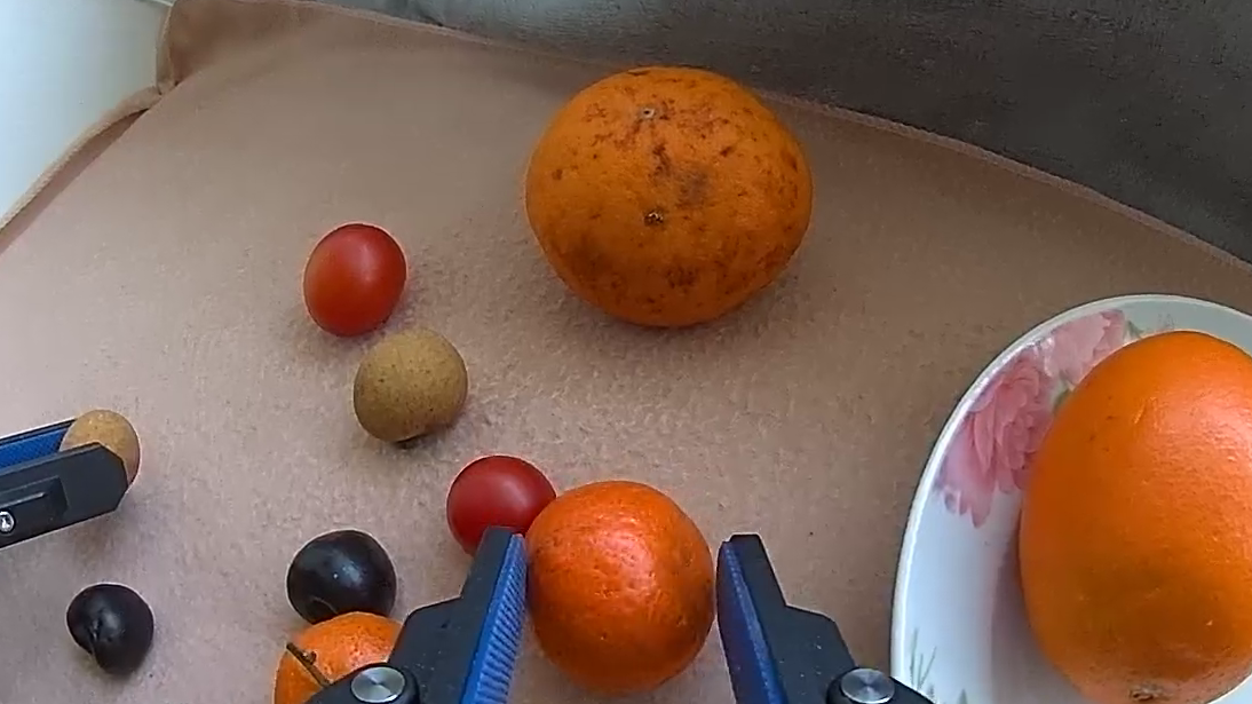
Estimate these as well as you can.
If the image is cropped to the columns between its left edge and the speckled orange near 670,196's center, is the big orange near 1166,521's center inside the crop? no
If a sideways scanning beam hits the big orange near 1166,521 after the speckled orange near 670,196, is it travelling toward the left or right? right
Which of the speckled orange near 670,196 or the big orange near 1166,521 survives longer if the picture is cropped downward from its top? the big orange
